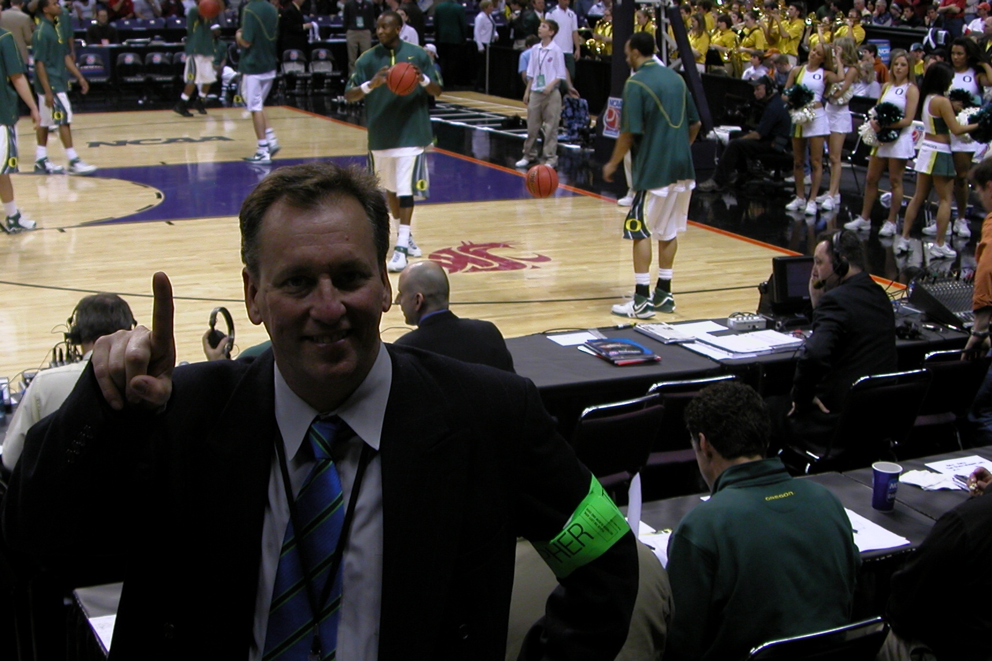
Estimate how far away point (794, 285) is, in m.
6.699
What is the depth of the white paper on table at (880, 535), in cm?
396.9
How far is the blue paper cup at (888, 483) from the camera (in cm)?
421.9
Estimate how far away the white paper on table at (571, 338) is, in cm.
625.0
